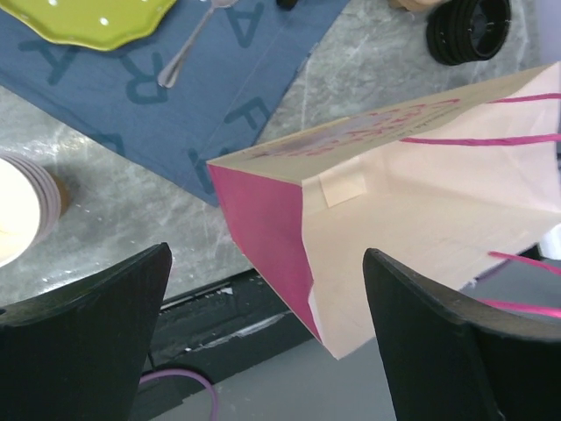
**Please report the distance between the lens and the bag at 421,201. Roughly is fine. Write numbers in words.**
thirty-seven centimetres

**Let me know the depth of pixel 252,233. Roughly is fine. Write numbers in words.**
twenty-nine centimetres

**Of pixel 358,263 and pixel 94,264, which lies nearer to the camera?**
pixel 358,263

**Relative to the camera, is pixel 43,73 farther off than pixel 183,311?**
no

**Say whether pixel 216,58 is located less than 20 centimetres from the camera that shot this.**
no

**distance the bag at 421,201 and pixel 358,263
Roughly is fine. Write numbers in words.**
thirteen centimetres

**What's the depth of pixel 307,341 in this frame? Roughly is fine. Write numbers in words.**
forty-nine centimetres

